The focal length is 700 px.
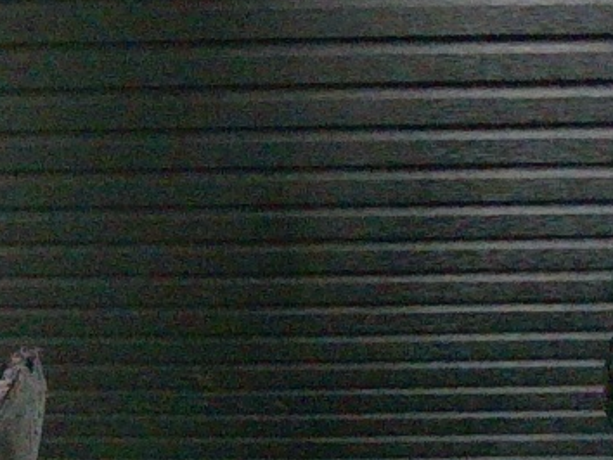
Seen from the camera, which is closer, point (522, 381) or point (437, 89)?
point (437, 89)

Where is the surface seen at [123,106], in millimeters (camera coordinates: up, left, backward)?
(60, 88, -329)

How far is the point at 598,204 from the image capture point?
0.373 m

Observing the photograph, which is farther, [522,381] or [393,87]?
[522,381]

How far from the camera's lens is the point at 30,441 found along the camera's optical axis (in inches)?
3.67

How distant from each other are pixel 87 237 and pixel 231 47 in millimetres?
133

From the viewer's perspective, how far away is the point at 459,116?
34.1 centimetres

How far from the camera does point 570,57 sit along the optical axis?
0.328 m

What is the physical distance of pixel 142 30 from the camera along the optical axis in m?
0.310

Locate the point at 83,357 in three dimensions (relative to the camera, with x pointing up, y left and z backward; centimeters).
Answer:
(-7.6, 13.3, -41.2)

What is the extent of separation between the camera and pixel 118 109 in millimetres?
330

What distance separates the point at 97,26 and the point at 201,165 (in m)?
0.084

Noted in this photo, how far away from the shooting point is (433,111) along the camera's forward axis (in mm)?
338

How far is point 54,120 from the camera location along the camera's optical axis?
1.090 ft

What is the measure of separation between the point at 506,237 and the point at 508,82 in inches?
3.48

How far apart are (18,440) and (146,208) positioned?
28.0 centimetres

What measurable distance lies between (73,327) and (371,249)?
0.178 m

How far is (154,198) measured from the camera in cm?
35.8

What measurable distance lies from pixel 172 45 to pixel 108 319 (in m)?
0.169

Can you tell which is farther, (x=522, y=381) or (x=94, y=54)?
(x=522, y=381)

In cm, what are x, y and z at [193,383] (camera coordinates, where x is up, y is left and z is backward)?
(-9.4, 6.9, -42.6)
